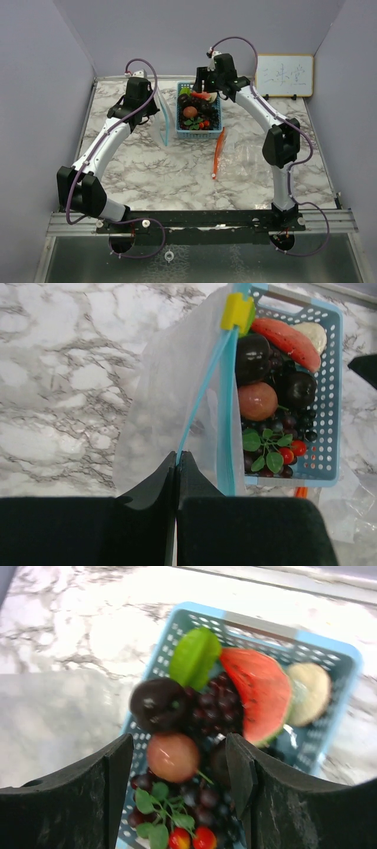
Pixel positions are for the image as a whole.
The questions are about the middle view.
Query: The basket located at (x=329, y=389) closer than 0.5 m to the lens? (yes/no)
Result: Yes.
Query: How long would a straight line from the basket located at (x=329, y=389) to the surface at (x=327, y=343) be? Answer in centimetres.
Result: It comes to 8.3 cm.
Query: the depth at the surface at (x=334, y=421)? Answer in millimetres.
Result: The surface at (x=334, y=421) sits about 374 mm away.
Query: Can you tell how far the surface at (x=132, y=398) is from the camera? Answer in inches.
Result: Maybe 14.2 in.
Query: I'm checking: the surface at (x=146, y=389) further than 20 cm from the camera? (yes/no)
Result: Yes.
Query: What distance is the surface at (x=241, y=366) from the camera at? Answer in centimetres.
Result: 30.4 cm or so.
